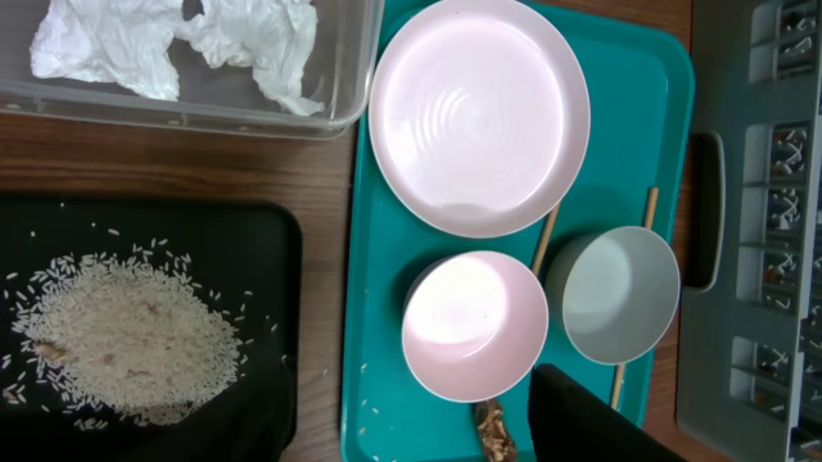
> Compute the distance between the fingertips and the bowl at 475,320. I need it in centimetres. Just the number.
27.7
